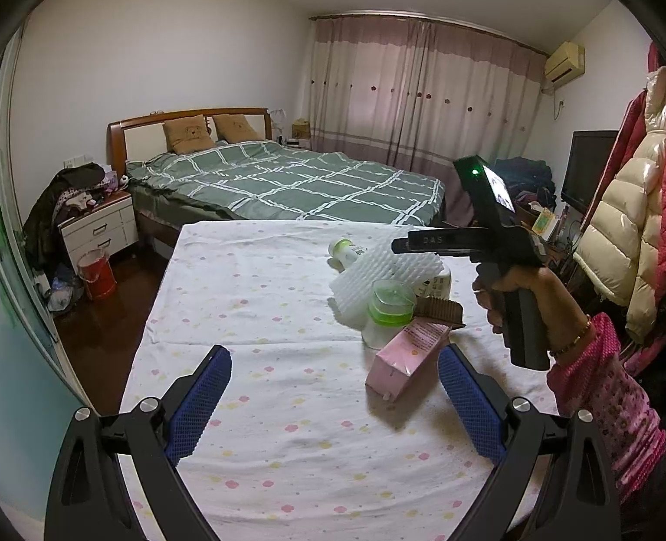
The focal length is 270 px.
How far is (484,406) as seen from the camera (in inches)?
2.71

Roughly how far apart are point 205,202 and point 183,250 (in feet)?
2.845

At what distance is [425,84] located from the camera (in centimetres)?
239.6

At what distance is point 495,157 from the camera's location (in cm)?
242.5

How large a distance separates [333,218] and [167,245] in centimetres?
108.2

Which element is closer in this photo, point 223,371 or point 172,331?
point 223,371

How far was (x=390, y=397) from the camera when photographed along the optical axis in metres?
0.241

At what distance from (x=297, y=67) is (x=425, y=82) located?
5.519 ft

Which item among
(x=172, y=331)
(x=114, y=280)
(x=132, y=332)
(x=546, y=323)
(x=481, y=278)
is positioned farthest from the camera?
(x=114, y=280)

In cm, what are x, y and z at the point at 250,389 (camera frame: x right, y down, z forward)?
(-8.1, 11.7, 23.6)

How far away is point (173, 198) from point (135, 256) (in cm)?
76.2

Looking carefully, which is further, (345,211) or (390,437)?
(345,211)

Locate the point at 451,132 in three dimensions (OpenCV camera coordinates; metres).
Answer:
(1.341, -1.582, 2.537)

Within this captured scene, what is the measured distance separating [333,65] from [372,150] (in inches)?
51.52

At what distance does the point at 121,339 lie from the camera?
103.7cm

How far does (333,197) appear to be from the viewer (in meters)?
1.344

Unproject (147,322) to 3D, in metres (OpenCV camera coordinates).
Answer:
(-0.243, 0.066, 0.283)

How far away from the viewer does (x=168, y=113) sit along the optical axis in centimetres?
166.6

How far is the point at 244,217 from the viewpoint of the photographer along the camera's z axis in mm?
1096

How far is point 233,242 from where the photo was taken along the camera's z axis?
455mm

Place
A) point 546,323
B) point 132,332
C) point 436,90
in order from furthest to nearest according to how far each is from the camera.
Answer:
point 436,90 > point 132,332 > point 546,323

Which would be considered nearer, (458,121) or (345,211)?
(345,211)

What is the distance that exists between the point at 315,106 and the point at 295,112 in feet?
1.075
